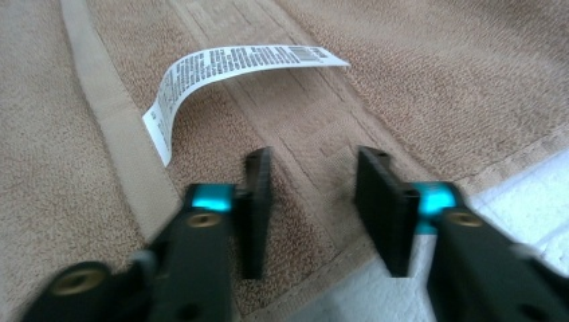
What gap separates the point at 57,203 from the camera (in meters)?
0.165

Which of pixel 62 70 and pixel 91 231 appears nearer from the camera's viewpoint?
pixel 91 231

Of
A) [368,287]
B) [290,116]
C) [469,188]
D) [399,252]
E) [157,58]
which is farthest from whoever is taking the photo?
[157,58]

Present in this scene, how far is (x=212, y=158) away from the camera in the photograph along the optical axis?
0.156 m

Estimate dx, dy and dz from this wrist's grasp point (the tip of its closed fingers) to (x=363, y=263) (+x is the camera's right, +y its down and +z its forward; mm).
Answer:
(23, 33, 4)

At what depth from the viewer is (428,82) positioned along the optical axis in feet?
0.587

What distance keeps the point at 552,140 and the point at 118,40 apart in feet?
0.909

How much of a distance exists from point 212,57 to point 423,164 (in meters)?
0.123

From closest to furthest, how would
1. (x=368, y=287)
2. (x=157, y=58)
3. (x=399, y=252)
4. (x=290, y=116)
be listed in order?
(x=399, y=252) < (x=368, y=287) < (x=290, y=116) < (x=157, y=58)

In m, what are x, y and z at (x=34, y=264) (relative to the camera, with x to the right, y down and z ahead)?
(-0.111, 0.046, 0.129)

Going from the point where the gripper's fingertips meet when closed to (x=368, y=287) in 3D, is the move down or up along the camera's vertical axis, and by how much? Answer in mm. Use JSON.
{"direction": "down", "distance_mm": 41}

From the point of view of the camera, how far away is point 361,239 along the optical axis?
12.1 centimetres

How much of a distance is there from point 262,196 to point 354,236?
2.37 inches

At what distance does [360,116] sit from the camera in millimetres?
174

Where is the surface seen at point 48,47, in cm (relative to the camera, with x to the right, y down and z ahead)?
(-18.1, -8.8, 22.3)

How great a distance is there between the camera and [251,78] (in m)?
0.180

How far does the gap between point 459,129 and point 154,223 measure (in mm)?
167

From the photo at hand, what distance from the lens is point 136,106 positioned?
0.187 m

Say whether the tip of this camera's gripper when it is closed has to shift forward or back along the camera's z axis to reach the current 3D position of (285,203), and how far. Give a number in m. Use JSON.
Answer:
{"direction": "forward", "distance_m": 0.028}

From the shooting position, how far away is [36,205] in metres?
0.164

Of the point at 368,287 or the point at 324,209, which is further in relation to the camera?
the point at 324,209

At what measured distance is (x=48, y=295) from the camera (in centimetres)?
5.1

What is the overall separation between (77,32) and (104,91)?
0.073 m

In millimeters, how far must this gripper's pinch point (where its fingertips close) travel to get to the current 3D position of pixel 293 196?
35

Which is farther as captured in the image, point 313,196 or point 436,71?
point 436,71

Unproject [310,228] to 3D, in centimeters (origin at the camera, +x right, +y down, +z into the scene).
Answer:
(1.2, 3.1, 13.3)

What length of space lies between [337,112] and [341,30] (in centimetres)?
6.7
